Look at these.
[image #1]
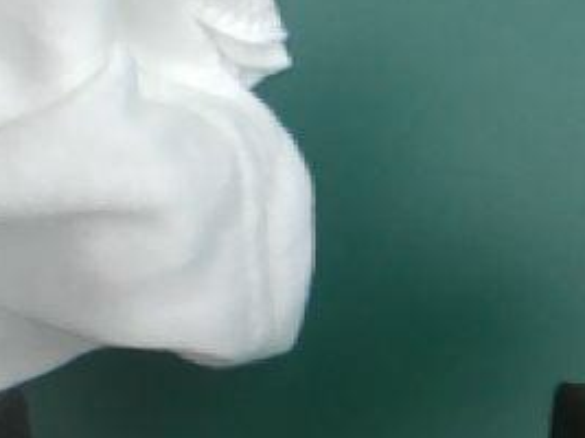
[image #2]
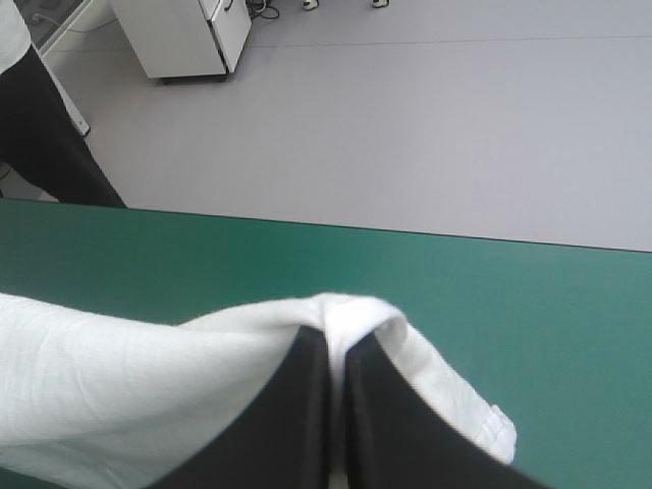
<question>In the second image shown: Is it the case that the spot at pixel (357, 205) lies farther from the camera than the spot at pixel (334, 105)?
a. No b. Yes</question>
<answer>a</answer>
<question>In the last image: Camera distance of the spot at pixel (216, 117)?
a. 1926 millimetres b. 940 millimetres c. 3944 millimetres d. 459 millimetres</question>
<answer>a</answer>
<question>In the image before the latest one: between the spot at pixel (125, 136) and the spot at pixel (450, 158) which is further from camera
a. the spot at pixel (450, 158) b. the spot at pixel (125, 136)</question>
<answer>a</answer>
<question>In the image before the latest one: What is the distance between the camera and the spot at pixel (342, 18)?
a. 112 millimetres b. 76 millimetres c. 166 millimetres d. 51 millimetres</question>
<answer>c</answer>
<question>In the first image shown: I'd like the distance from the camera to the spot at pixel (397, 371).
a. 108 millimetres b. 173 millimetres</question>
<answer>b</answer>
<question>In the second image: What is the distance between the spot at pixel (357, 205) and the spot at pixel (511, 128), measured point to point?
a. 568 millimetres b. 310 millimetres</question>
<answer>a</answer>
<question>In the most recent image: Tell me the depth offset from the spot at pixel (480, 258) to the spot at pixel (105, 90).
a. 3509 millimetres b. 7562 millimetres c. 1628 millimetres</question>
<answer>c</answer>
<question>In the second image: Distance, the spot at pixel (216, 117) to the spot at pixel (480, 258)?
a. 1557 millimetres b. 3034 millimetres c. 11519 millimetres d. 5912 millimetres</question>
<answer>a</answer>
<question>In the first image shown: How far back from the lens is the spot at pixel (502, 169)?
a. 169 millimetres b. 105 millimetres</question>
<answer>a</answer>
